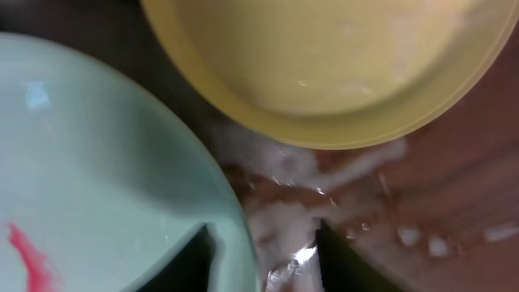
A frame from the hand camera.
Input: Sideways and up-down adjustment to point the claw at the yellow plate at (362, 128) in cm? A rough figure will do.
Output: 6 centimetres right, 2 centimetres up
Input: How much more must the gripper move forward for its fingers to be level with the yellow plate at (362, 128) in cm? A rough figure will do.
Output: ~6 centimetres
